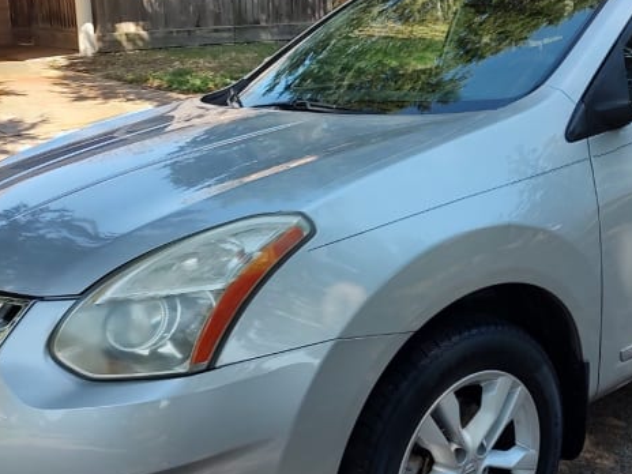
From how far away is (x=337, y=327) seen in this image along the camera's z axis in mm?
1915

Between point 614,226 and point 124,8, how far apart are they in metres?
14.3

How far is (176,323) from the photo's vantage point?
1888 mm

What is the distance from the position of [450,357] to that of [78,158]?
1390 mm

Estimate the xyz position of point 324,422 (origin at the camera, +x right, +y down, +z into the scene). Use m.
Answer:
(0.02, 0.40, 1.92)

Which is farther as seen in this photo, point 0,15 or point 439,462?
point 0,15

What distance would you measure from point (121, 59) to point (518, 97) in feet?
42.7

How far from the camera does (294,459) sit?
1.89m

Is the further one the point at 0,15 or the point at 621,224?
the point at 0,15

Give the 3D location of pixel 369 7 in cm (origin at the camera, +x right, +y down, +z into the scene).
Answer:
(22, -95, 369)

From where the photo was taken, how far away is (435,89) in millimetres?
2805

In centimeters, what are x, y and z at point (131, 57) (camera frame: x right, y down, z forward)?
(-300, -293, 1491)

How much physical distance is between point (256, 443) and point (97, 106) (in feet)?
29.4

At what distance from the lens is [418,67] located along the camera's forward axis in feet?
9.96

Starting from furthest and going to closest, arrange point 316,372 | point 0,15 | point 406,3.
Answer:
point 0,15 > point 406,3 > point 316,372

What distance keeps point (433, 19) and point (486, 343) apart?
59.1 inches

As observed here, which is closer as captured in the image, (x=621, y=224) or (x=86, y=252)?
(x=86, y=252)

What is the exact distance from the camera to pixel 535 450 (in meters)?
2.43

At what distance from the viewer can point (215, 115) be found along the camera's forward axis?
3.19m

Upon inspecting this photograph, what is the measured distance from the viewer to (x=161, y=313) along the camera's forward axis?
1.90m

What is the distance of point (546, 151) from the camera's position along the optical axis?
238 cm

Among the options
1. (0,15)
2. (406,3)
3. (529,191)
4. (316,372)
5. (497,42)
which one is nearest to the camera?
(316,372)

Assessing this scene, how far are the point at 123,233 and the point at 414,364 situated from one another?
736mm
